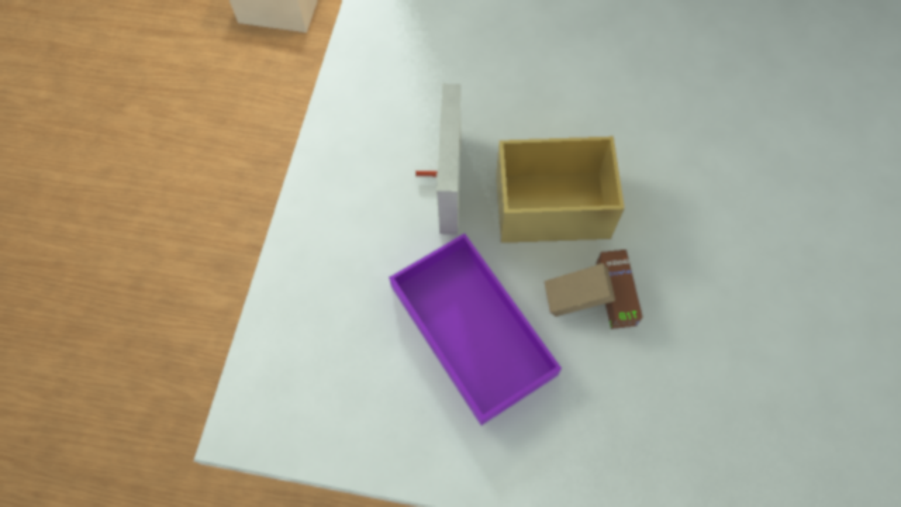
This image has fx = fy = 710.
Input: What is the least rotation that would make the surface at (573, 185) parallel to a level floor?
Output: 0 degrees
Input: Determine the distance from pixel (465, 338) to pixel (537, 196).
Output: 0.218 m
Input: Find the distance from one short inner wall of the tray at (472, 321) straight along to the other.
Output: 0.196 m
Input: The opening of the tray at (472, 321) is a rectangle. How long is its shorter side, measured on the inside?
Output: 0.101 m
